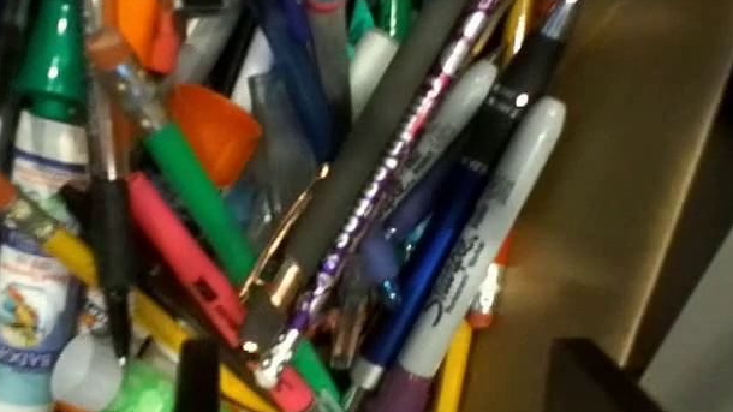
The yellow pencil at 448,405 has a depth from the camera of 10.6 inches.
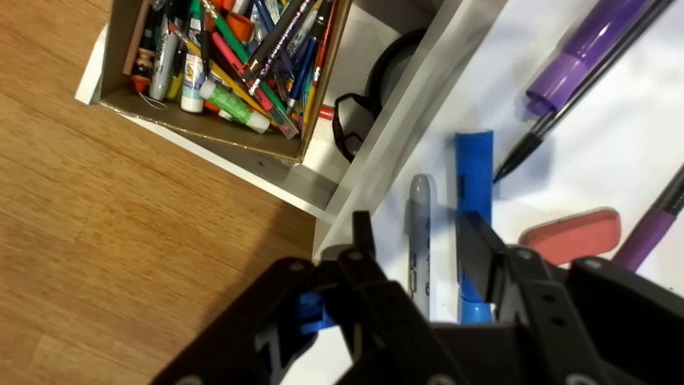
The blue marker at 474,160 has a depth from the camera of 7.4 inches.
